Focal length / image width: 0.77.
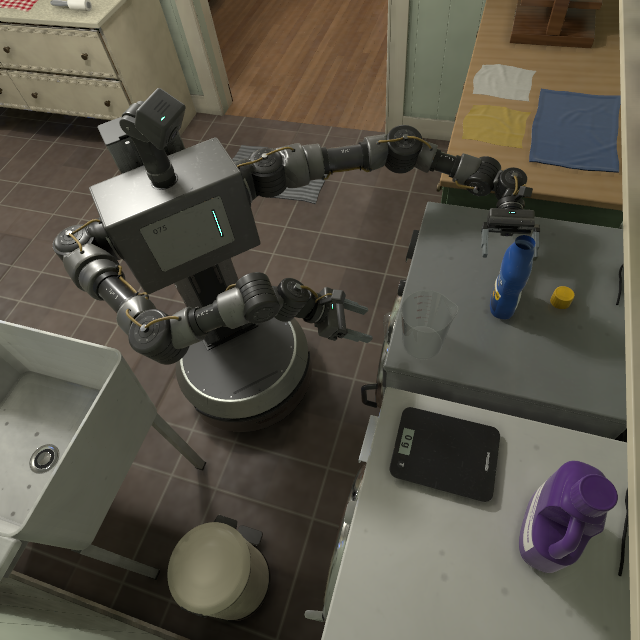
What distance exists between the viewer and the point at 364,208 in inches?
108.11

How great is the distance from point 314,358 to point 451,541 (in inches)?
51.28

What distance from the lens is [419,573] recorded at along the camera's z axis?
98.8cm

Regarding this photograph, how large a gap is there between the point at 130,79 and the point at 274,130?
89.3 centimetres

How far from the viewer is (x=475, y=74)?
1.88 meters

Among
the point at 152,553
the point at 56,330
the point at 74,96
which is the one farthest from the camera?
the point at 74,96

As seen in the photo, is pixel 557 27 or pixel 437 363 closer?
pixel 437 363

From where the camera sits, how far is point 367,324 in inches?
91.66

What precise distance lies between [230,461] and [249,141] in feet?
6.73

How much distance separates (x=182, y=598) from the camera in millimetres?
1430

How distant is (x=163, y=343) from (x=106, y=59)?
220.9 cm

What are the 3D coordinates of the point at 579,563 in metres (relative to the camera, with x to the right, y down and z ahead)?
(0.506, 0.475, 0.973)

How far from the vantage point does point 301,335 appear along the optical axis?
2.07m

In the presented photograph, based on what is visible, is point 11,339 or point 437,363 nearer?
point 437,363

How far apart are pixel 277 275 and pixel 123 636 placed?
64.64 inches

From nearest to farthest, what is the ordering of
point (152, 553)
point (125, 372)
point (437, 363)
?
point (437, 363), point (125, 372), point (152, 553)

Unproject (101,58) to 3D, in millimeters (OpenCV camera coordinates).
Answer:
(-1121, -1342, 2562)

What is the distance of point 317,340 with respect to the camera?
2.31 meters

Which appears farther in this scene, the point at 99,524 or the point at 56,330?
the point at 56,330

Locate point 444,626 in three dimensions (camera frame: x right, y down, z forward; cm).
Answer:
(23.3, 57.5, 93.6)

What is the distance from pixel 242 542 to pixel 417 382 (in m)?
0.74

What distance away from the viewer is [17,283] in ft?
8.76

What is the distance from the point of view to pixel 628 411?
63.4 cm
